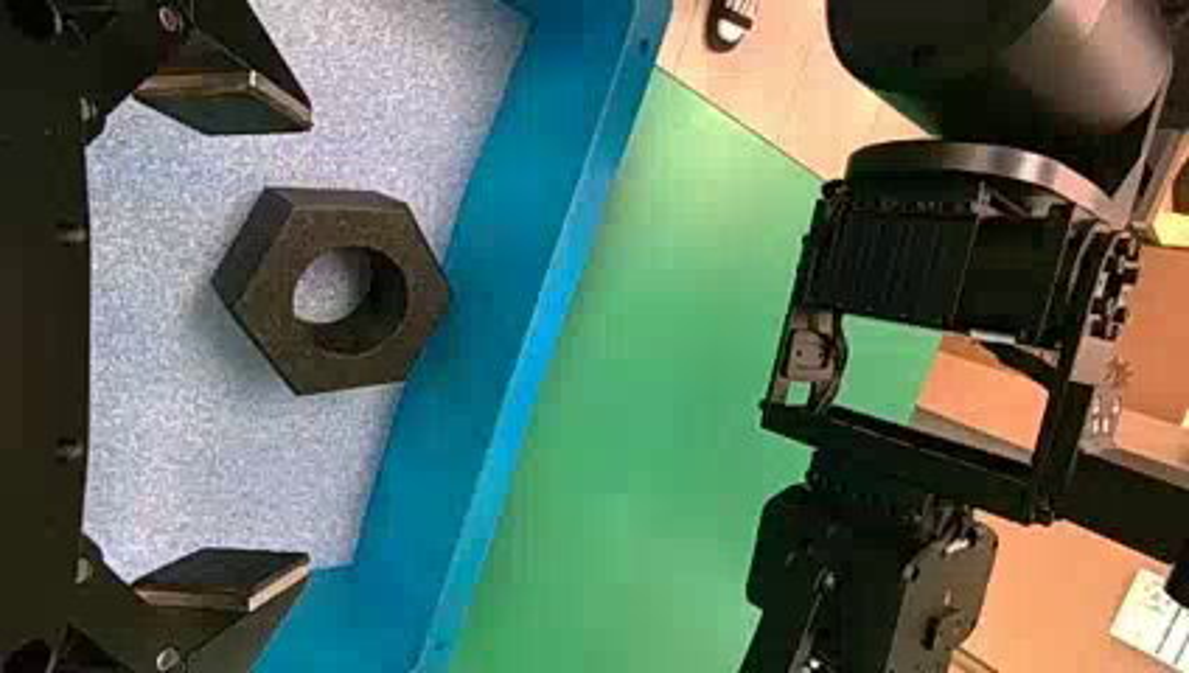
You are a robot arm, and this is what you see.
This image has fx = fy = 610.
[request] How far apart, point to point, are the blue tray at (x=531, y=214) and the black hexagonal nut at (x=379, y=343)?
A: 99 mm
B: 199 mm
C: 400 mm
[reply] A: 99 mm
